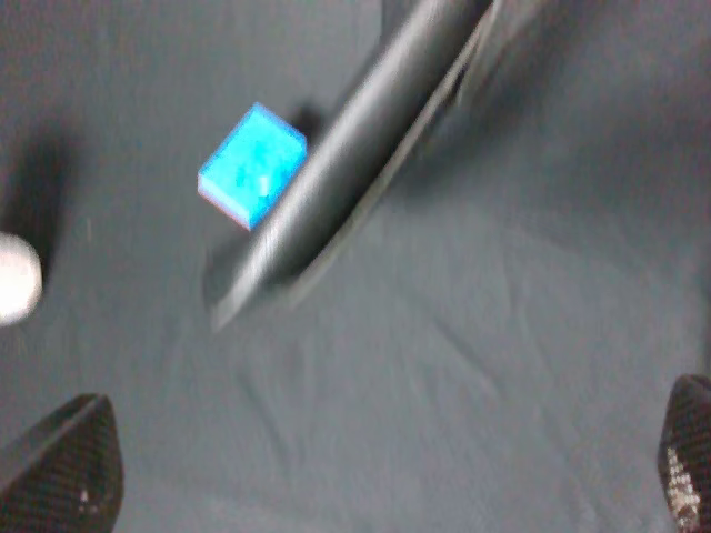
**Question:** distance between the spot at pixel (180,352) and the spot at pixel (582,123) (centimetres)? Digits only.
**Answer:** 28.3

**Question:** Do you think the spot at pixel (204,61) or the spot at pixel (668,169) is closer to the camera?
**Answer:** spot at pixel (668,169)

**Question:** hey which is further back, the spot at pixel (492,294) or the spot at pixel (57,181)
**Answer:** spot at pixel (57,181)

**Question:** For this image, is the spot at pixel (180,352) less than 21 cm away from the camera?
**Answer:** no

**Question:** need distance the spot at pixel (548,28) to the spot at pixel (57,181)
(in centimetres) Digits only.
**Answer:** 34.0

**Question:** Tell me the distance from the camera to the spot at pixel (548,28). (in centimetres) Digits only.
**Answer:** 41.7

